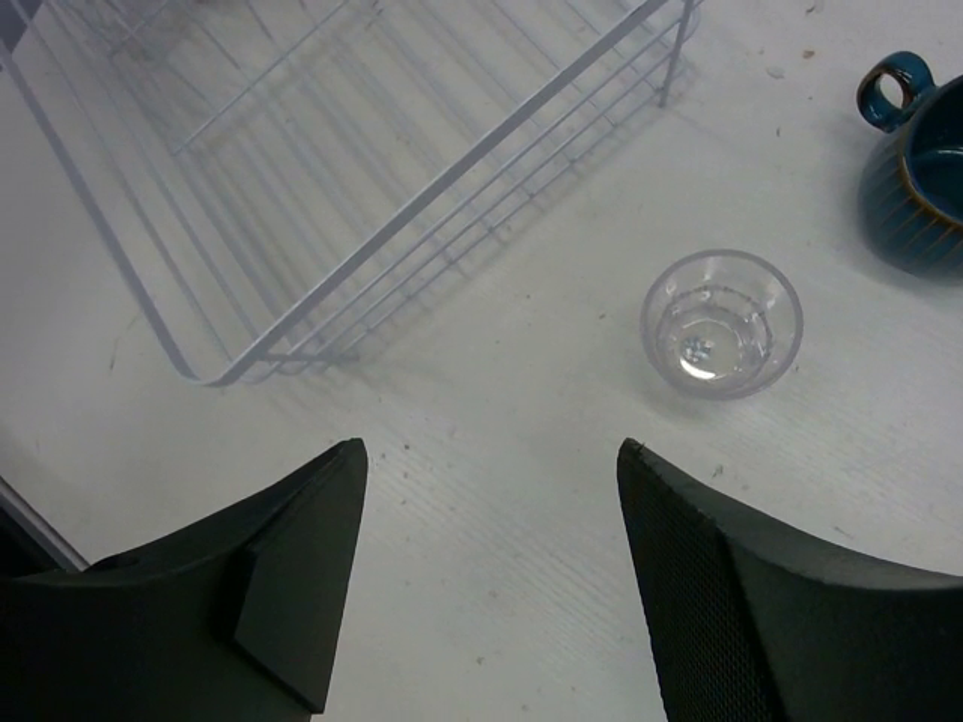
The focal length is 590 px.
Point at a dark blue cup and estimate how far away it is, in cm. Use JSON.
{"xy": [911, 188], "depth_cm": 24.1}
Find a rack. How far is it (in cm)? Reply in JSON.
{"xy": [292, 169], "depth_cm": 39.6}
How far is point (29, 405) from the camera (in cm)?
42.7
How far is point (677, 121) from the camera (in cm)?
33.3
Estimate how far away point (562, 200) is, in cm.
34.4
